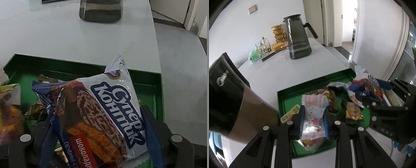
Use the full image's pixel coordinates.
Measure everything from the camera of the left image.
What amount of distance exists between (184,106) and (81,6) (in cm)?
111.0

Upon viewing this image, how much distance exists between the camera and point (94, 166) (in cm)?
7.9

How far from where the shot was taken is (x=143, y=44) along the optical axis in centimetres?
36.7

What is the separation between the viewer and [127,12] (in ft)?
1.584

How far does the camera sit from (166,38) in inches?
69.50

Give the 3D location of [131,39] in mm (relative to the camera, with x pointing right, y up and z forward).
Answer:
(73, 115, 382)

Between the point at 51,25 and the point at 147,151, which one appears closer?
the point at 147,151

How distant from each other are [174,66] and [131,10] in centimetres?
112.7

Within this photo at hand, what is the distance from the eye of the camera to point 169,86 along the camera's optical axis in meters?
1.270

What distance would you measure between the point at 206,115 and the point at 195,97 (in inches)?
7.91

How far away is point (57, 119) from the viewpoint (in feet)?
0.290

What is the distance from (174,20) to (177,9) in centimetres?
19.7

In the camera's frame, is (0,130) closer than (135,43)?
Yes

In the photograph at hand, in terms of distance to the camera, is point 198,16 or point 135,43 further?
point 198,16

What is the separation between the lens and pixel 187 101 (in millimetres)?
1169

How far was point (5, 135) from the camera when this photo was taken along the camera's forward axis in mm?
165

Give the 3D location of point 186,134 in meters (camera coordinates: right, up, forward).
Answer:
(0.603, -0.381, 0.982)
